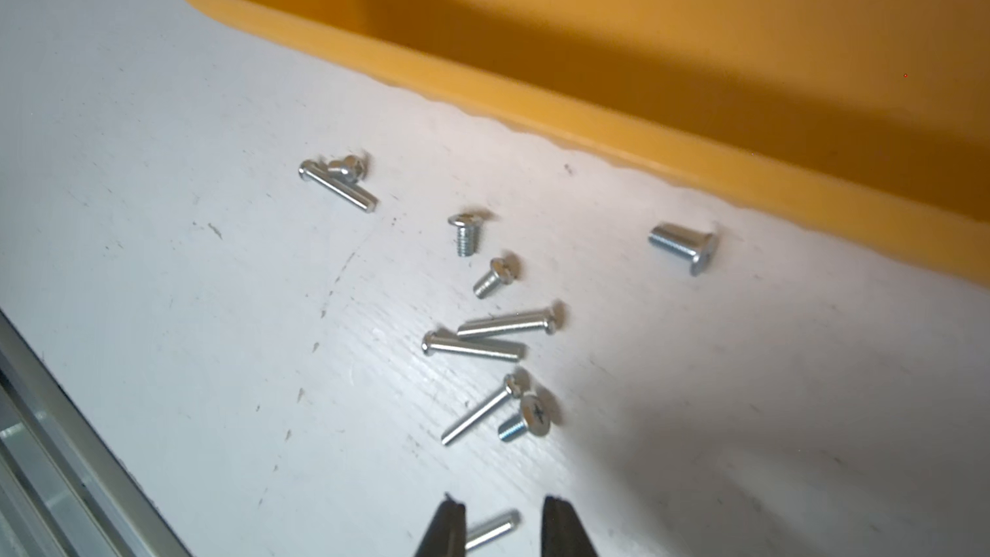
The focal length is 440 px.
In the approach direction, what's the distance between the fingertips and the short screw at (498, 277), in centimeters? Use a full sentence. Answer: The remaining forward travel before the fingers are even with the short screw at (498, 277) is 5.8 cm.
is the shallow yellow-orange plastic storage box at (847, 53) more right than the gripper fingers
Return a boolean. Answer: True
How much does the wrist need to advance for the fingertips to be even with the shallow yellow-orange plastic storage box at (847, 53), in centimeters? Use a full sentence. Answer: In the gripper's forward direction, the gap from the tips to the shallow yellow-orange plastic storage box at (847, 53) measures 5.6 cm.
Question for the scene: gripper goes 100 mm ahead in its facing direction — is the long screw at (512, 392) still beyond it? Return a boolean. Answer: False
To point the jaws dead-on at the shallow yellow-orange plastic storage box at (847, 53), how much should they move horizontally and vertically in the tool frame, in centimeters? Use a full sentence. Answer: In the tool frame, pointing the fingers straight at the shallow yellow-orange plastic storage box at (847, 53) calls for a shift of 8.5 cm to the right and 8.5 cm up.
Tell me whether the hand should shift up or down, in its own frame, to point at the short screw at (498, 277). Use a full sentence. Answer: To aim directly at the short screw at (498, 277), the end effector must shift, in its own frame, up.
